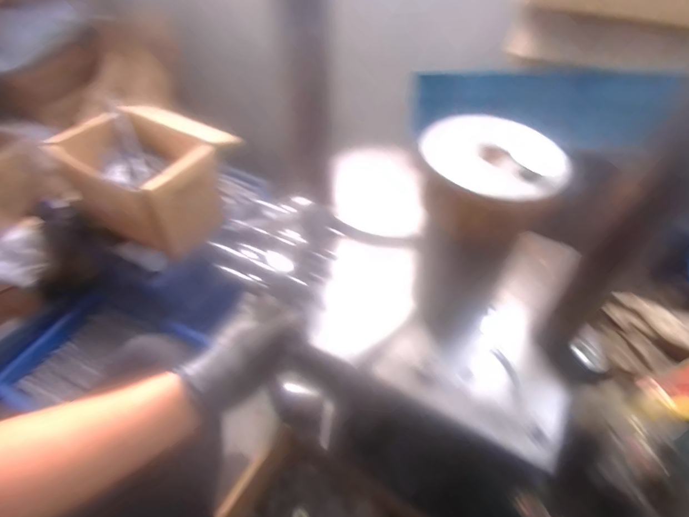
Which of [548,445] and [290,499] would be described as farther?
[290,499]

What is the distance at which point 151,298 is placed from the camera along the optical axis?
84.2 centimetres

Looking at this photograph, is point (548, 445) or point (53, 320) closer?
point (548, 445)

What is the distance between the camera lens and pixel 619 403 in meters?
0.512

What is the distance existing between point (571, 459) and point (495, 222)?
348 mm

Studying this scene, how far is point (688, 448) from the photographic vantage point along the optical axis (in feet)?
1.588

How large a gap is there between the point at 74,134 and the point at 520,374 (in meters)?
0.920

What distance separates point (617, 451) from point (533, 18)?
2.098ft

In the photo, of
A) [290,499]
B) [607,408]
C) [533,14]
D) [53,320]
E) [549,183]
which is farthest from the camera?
[53,320]

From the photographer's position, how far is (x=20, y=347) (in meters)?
0.824

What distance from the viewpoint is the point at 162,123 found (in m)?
0.824

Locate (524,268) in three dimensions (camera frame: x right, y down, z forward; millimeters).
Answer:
(255, 14, 562)

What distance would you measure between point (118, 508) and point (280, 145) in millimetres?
750

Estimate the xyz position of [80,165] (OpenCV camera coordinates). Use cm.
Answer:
(-48.9, -17.2, 73.3)

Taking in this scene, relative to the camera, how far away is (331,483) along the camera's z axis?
765mm

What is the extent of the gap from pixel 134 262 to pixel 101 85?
0.632 metres

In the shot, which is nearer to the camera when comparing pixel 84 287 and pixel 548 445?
pixel 548 445

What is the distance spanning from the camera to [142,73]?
111.4 cm

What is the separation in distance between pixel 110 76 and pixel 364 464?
1191 millimetres

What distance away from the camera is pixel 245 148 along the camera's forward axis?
0.922 m

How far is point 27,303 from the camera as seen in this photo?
2.673 ft

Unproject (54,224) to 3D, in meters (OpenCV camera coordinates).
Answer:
(-0.579, -0.067, 0.789)

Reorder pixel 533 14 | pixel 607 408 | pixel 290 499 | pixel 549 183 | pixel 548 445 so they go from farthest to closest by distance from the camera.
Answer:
1. pixel 290 499
2. pixel 533 14
3. pixel 607 408
4. pixel 548 445
5. pixel 549 183
